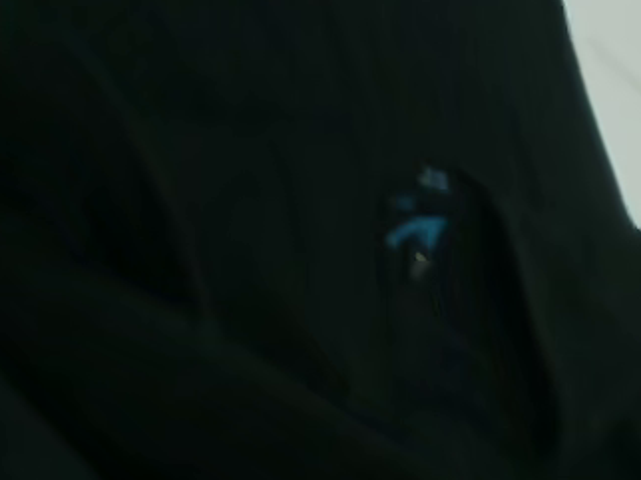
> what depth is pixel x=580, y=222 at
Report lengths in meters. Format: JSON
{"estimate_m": 0.492}
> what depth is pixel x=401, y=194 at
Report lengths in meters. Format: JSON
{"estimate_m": 0.371}
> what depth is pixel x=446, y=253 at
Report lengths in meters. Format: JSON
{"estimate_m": 0.383}
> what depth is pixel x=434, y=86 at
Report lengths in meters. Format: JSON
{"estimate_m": 0.417}
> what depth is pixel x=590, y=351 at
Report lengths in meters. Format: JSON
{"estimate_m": 0.452}
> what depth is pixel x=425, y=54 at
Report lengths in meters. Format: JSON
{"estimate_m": 0.418}
